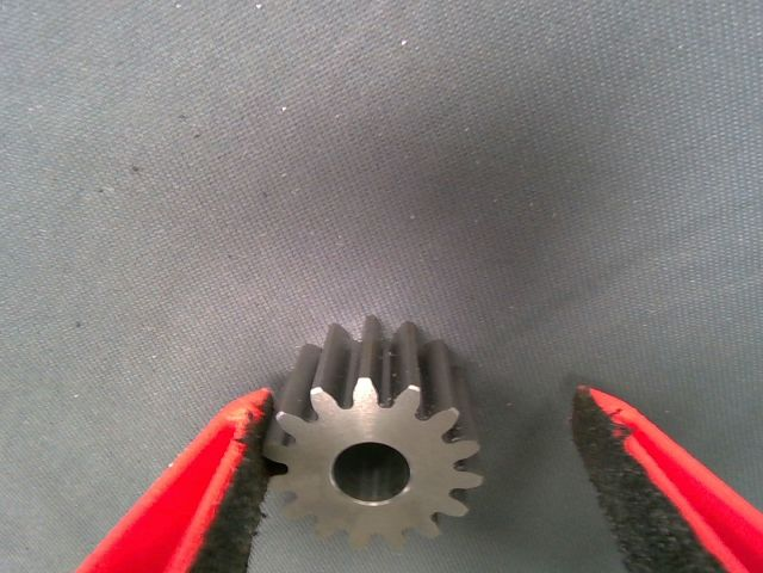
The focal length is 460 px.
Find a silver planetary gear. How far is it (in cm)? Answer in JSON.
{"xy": [372, 438], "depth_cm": 8.1}
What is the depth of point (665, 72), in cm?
8.1
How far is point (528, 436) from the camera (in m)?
0.111
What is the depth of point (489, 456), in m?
0.114
